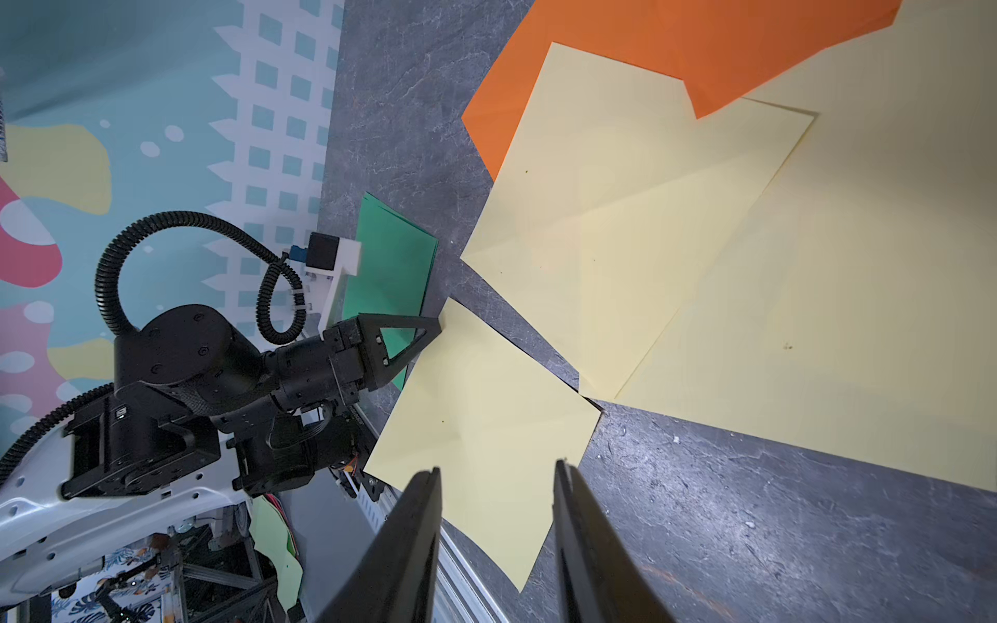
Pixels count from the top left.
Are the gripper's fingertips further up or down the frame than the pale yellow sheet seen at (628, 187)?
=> In the frame, the gripper's fingertips appear further down.
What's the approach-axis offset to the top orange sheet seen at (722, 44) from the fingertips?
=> About 18.5 centimeters along the axis.
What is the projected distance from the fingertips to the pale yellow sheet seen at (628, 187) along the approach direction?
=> About 19.1 centimeters along the axis.
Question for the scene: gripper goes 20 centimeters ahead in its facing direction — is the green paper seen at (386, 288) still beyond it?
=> Yep.
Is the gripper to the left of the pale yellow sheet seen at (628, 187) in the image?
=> Yep.
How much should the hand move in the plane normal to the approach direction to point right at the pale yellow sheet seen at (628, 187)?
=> In the end effector's frame, pointing the fingers straight at the pale yellow sheet seen at (628, 187) calls for a shift of 9.5 centimeters to the right and 4.6 centimeters up.
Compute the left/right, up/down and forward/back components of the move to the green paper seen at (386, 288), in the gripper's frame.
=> Using the gripper's own axes, the move from the fingertips to the green paper seen at (386, 288) is 14.4 centimeters to the left, 10.6 centimeters down and 36.4 centimeters forward.
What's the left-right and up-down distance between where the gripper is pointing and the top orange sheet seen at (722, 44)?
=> 13.5 centimeters to the right and 12.3 centimeters up, roughly.
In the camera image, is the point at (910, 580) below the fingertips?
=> Yep.
